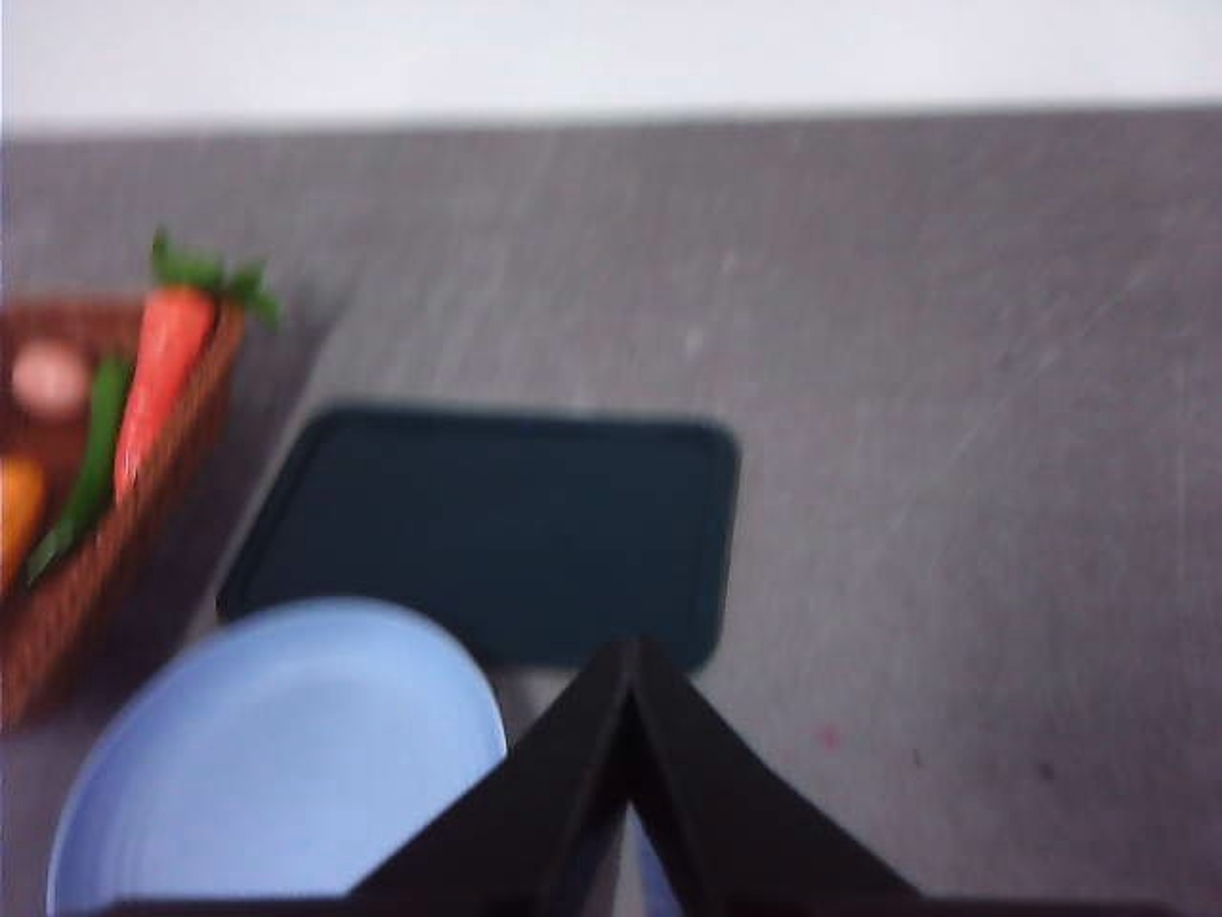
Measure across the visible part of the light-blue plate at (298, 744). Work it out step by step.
True span: about 19.2 cm
Edge pixels: (84, 763), (503, 734)
Span in the image = sqrt((503 - 84)^2 + (763 - 734)^2) = 420 px
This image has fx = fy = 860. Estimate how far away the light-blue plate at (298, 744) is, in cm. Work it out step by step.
Depth = focal length * true span / span in the image = 860 * 19.2 / 420 = 39.3 cm
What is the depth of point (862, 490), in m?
0.472
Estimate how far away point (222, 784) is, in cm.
41.0
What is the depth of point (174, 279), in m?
0.517
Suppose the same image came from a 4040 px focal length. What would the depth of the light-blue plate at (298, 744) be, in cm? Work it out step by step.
Depth = focal length * true span / span in the image = 4040 * 19.2 / 420 = 184.7 cm
